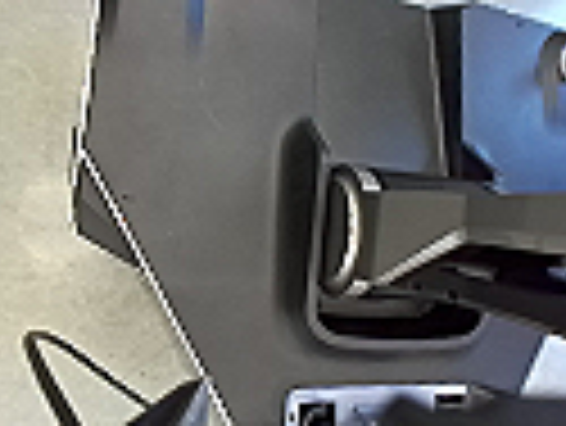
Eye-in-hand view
1. Pixel 97,70 and pixel 427,151: which of them is farther from the lens? Answer in JSON.
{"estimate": "pixel 427,151"}
2. how far away is pixel 251,52 from the camera in this shot
Give it in m. Answer in JSON.
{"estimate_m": 0.426}
3. Determine whether pixel 119,38 is positioned at a distance of less than 0.17 m from the camera. Answer in JSON.
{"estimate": false}
